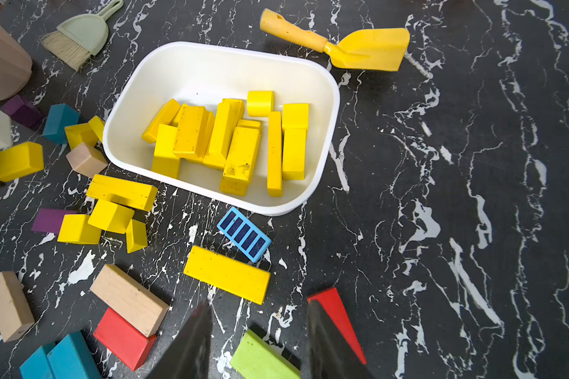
[request] Is the yellow block at x=235, y=277 less than 30 centimetres from where the fingers end? (yes/no)
[reply] yes
[request] Where does the red block at x=116, y=333 lie vertically with respect to the gripper's line of approach, according to the wrist camera? A rough figure will do. Don't use digits.
[reply] down by fourteen centimetres
[request] Tell me whether the white tub at x=194, y=73 sits left of the fingers. (yes/no)
[reply] yes
